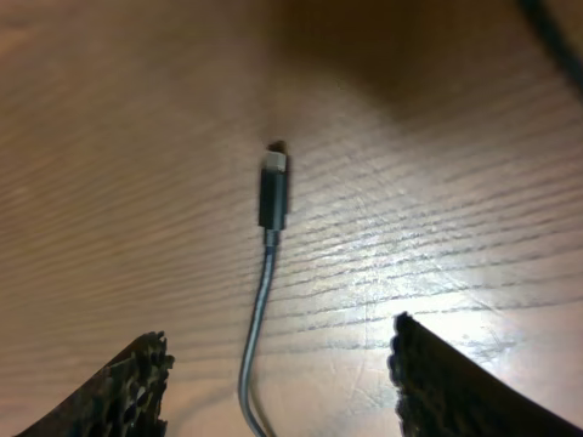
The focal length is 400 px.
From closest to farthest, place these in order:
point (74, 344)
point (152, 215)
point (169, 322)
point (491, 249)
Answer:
point (491, 249) → point (152, 215) → point (169, 322) → point (74, 344)

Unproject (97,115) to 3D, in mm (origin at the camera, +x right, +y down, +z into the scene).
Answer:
(-80, -42, 156)

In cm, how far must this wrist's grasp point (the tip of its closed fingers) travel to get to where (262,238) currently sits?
7.2

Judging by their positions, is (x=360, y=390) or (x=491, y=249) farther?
(x=360, y=390)

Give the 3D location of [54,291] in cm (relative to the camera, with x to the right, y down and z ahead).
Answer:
(-12.6, 3.9, 20.0)

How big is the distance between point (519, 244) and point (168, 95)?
13.8 cm

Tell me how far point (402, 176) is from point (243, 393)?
5.24 inches

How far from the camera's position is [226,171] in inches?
6.08

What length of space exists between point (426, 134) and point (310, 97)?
0.135 ft

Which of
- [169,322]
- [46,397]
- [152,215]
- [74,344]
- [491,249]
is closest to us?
[491,249]

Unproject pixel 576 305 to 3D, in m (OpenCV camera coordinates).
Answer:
(0.101, 0.031, 0.147)

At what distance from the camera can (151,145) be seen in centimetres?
15.6

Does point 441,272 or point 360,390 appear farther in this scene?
point 360,390

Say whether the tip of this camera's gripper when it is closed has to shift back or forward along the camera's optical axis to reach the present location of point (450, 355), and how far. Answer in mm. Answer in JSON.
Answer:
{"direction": "back", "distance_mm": 19}

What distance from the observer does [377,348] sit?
0.17 m

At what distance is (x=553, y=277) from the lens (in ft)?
0.47

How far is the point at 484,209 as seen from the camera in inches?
5.52

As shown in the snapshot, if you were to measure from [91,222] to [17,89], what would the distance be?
0.07 m

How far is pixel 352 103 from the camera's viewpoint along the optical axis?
0.14m

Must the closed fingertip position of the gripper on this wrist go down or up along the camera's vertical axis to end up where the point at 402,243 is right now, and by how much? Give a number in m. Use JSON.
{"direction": "up", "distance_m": 0.025}

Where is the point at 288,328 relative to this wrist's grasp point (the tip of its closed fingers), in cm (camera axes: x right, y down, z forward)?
(0.5, 1.5, 8.3)

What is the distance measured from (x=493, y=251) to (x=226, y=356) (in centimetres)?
12.7

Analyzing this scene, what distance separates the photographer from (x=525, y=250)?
143 millimetres

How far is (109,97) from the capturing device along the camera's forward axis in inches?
5.99

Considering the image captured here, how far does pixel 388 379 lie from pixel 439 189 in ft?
0.29

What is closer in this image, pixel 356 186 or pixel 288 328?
pixel 356 186

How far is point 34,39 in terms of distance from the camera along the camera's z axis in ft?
0.49
